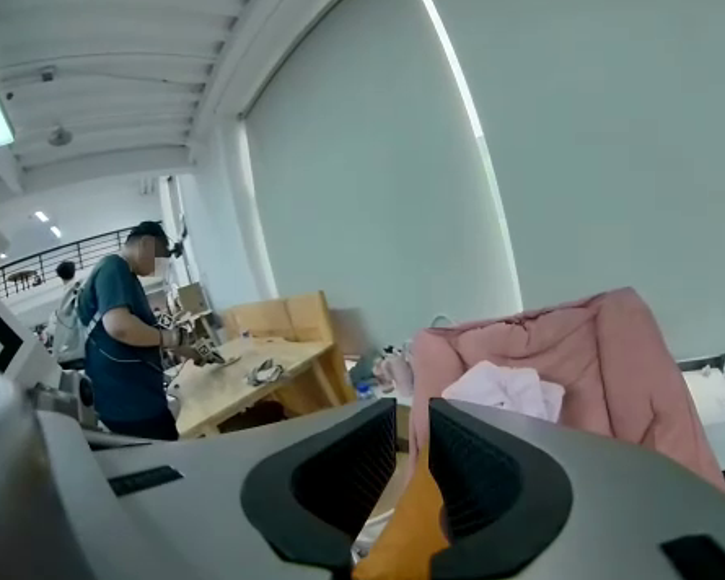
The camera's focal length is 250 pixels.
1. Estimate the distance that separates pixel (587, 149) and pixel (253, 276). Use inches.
83.0 inches
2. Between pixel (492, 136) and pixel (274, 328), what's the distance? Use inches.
66.7 inches
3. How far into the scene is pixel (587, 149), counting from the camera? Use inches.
18.5 inches
